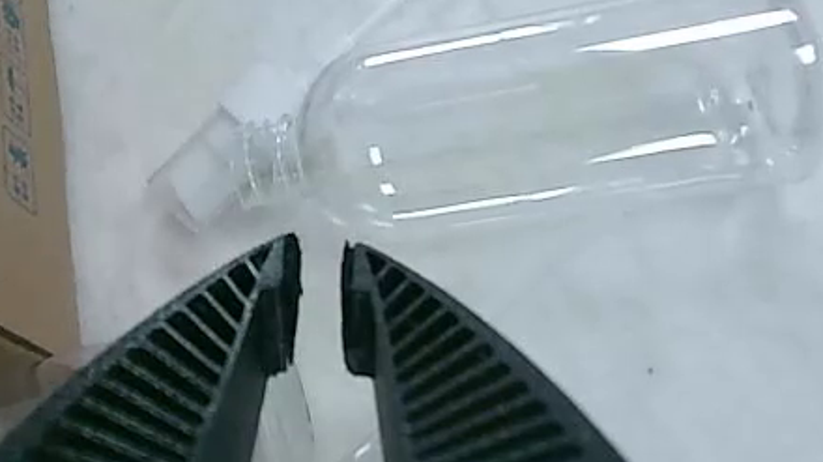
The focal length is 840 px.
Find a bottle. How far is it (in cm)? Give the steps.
Position in the image: (666, 90)
Endpoints: (181, 157), (820, 70)
Span in pixels = sqrt((820 - 181)^2 + (157 - 70)^2) = 645 px
Real span: about 15.0 cm
Distance = focal length * real span / span in pixels = 840 * 15.0 / 645 = 19.5 cm
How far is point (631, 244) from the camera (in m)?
0.18
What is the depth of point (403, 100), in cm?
21.1
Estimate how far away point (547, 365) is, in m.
0.17
